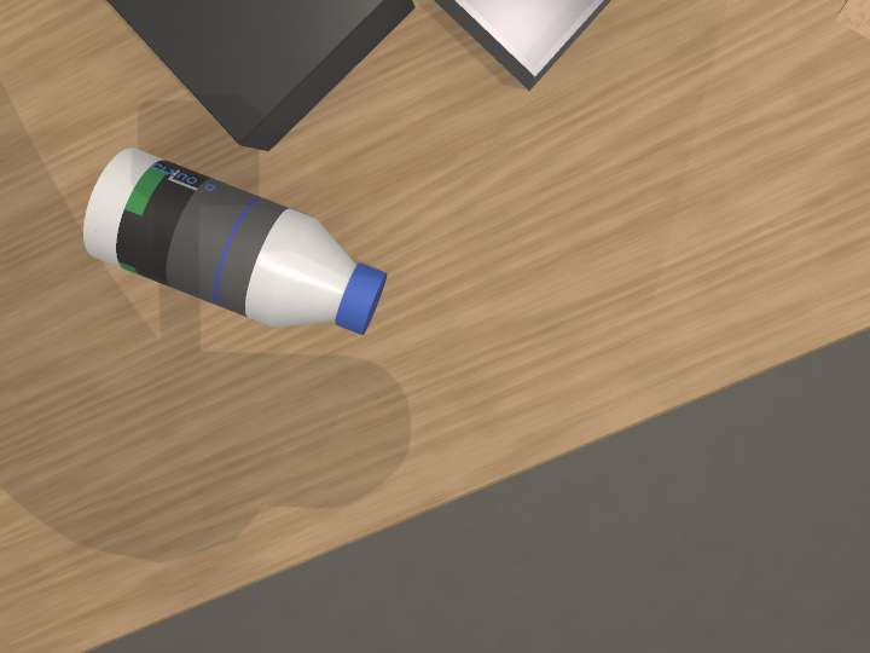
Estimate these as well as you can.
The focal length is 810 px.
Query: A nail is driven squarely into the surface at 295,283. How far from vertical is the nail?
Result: 28°
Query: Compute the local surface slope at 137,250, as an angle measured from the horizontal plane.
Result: 27°
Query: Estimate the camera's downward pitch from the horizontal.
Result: 80°
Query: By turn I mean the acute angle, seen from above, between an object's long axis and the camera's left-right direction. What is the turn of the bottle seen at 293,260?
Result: 21°
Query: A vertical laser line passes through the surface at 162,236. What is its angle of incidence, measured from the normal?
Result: 3°
